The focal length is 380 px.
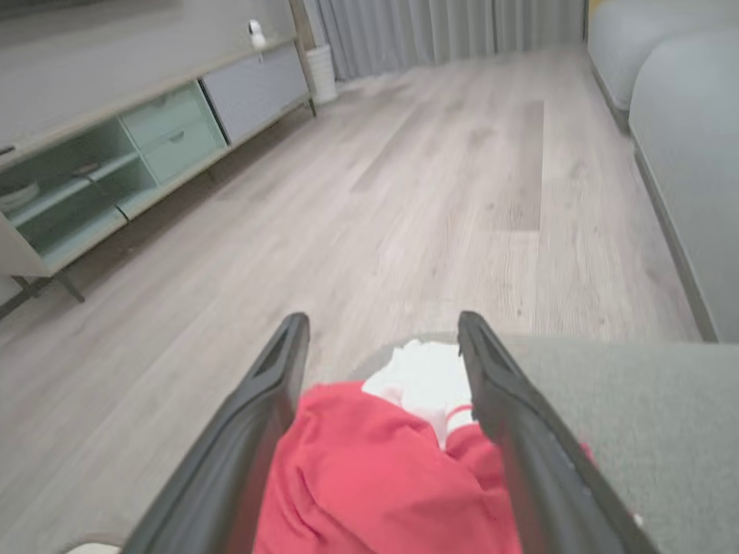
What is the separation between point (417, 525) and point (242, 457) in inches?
5.99

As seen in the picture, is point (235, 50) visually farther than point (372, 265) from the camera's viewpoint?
Yes

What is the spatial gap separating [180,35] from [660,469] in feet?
8.533

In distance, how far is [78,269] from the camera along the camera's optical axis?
62.16 inches

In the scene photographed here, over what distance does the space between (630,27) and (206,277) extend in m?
1.761

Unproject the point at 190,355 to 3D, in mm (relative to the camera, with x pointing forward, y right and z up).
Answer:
(982, -466, -207)

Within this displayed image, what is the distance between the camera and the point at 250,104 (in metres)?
2.054

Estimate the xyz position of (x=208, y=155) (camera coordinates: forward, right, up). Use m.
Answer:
(1.837, -0.766, 0.584)

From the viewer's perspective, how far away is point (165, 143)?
1628 mm

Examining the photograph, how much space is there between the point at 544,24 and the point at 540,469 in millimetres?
3573

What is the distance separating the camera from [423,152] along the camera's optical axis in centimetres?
169.4

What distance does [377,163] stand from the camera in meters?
1.719

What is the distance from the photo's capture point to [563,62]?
2357 millimetres

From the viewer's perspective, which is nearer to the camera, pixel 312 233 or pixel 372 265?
pixel 372 265

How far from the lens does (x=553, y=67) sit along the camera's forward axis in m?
2.329

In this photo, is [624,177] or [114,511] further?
[624,177]

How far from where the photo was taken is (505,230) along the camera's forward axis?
1081 millimetres

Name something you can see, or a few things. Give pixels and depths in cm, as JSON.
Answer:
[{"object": "garment", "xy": [366, 476], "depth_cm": 20.5}, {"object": "low cabinet", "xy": [95, 170], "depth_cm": 141.6}]
